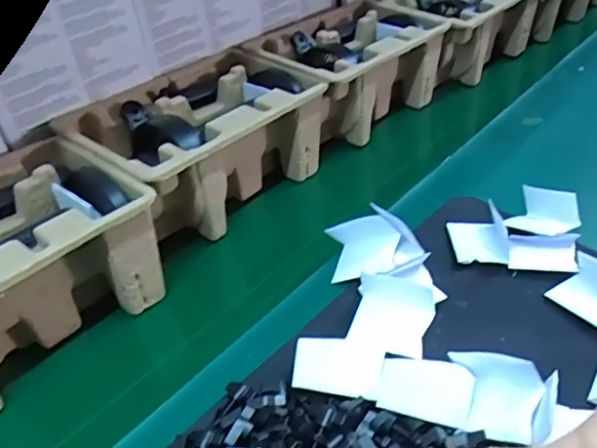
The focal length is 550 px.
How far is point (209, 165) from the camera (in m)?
0.501
